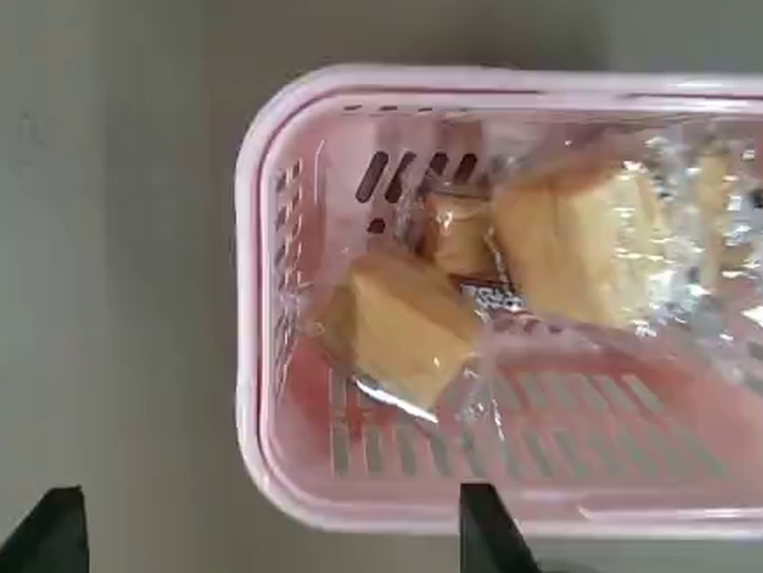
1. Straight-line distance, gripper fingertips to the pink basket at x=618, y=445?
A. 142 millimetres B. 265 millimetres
B.
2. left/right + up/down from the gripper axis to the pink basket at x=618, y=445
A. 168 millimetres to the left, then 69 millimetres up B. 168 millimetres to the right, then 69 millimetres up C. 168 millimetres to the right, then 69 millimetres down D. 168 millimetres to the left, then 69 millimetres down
C.
